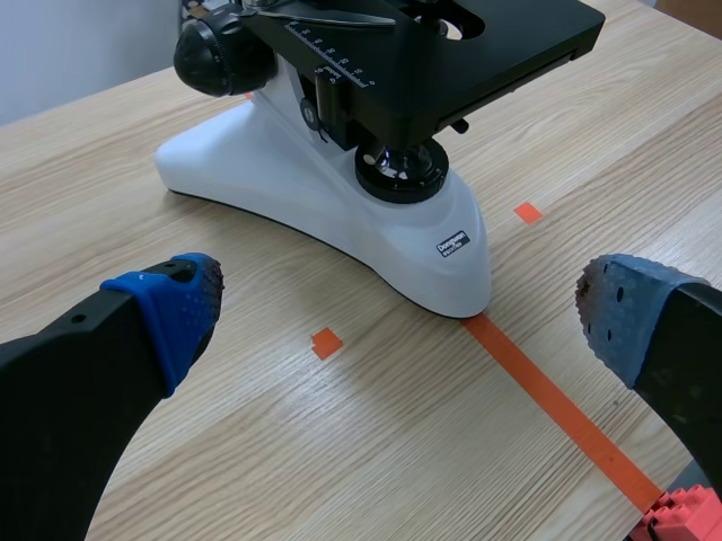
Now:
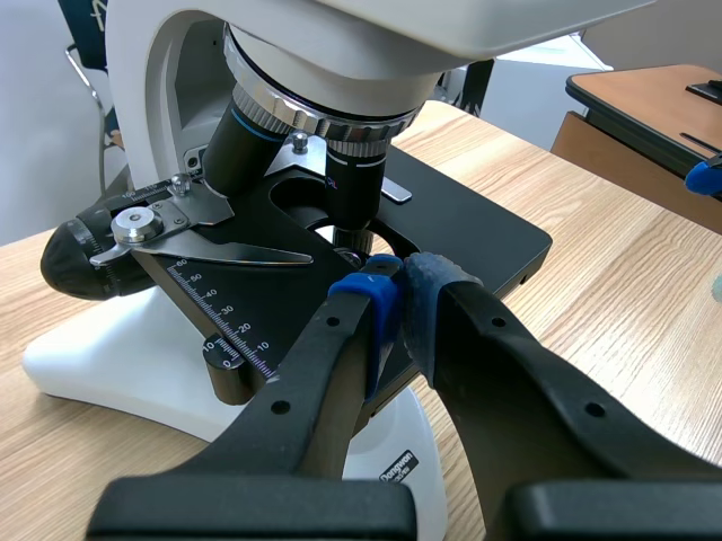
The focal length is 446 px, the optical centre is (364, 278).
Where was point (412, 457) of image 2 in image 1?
[465, 236]
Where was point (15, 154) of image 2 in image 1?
[103, 29]
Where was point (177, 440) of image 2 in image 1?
[275, 230]
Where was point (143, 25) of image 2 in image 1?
out of view
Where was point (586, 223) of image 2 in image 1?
[667, 76]
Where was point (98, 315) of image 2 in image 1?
[208, 124]
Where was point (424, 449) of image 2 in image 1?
[476, 231]
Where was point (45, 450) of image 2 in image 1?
[175, 230]
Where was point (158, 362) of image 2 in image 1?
[259, 160]
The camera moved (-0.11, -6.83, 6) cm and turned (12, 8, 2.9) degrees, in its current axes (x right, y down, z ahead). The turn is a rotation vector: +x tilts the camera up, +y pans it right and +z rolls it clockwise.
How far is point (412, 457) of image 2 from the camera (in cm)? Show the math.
Same point in image 1: (465, 236)
Lens distortion: small
With the camera's turn undone = (465, 236) rotated by (-12, -8, -2.9) degrees = (401, 326)
Disparity in y = 326 - 457 = -131 px
Pixels from centre = 326 - 278 = 48 px
Depth = (focal length * move down - pixels from centre * move ahead) / disparity = (446 * (-6.83) - 48 * 6) / (-131) = (-3046.18 - 288) / (-131) = -3334.18 / (-131) = 25.5 cm
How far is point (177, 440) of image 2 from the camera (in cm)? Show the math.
Same point in image 1: (275, 230)
Lens distortion: small
With the camera's turn undone = (275, 230) rotated by (-12, -8, -2.9) degrees = (208, 330)
Disparity in y = 330 - 440 = -110 px
Pixels from centre = 330 - 278 = 52 px
Depth = (focal length * move down - pixels from centre * move ahead) / disparity = (446 * (-6.83) - 52 * 6) / (-110) = (-3046.18 - 312) / (-110) = -3358.18 / (-110) = 30.5 cm
